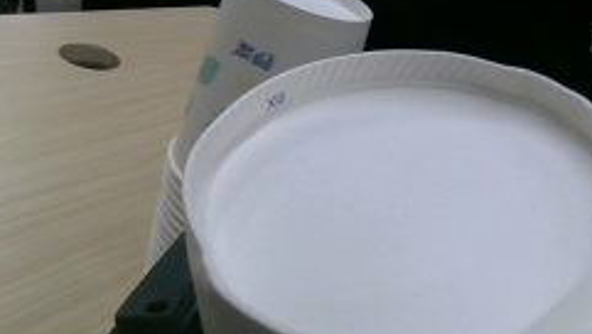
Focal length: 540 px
Prompt: Camera distance of the cup located at 426,246 in centimeters? Format: JSON
Response: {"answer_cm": 6.6}

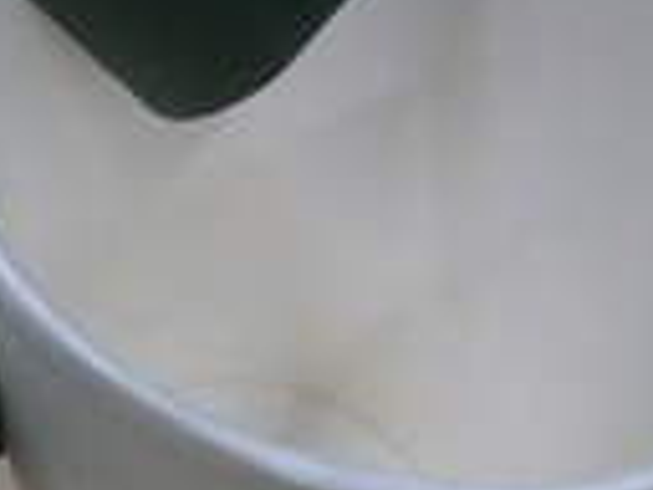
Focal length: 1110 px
Prompt: Camera distance of the surface at 420,293 in centimeters? Format: JSON
Response: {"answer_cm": 11.6}

